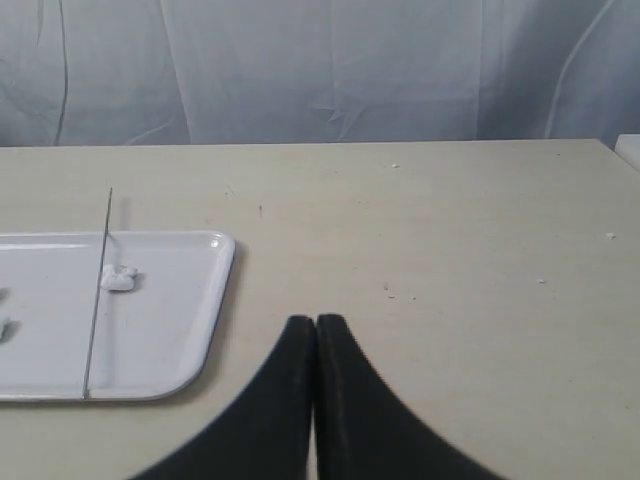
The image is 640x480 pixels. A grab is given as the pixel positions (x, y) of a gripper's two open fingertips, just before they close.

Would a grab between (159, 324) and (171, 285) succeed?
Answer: No

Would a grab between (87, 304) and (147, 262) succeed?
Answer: Yes

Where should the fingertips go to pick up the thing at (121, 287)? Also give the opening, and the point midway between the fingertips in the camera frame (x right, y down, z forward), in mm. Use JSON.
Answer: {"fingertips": [[111, 306], [123, 263]], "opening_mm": 60, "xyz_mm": [-171, 55, 422]}

